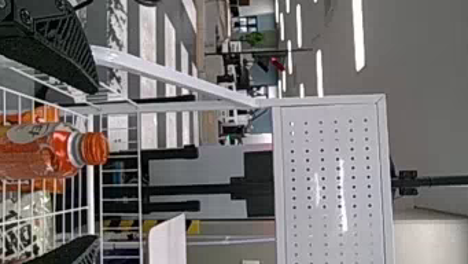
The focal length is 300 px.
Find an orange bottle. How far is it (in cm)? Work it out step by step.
Position in the image: (29, 151)
Opposite edges: (42, 124), (45, 177)
Apparent span = √((45 − 42)² + (177 − 124)²) = 53 px
Real span ≈ 5.8 cm
Depth = focal length × real span ÷ apparent span = 300 × 5.8 ÷ 53 = 32.8 cm
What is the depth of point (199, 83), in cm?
41.5
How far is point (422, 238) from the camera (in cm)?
196.1
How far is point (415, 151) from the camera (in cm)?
264.5
